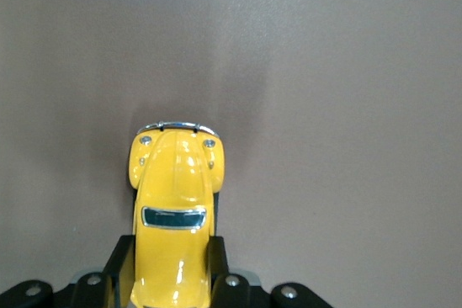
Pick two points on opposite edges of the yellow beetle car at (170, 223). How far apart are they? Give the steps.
True size ≈ 3.8 cm
Endpoints: (133, 223), (215, 223)
Apparent size = 215 - 133 = 82 px
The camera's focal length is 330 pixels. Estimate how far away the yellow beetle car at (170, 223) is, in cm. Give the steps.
Distance = focal length · true size / apparent size = 330 · 3.8 / 82 = 15.3 cm
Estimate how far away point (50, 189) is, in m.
0.175
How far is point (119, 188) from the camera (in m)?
0.177
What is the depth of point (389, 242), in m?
0.190
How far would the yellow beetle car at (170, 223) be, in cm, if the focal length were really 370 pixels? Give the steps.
Distance = focal length · true size / apparent size = 370 · 3.8 / 82 = 17.1 cm
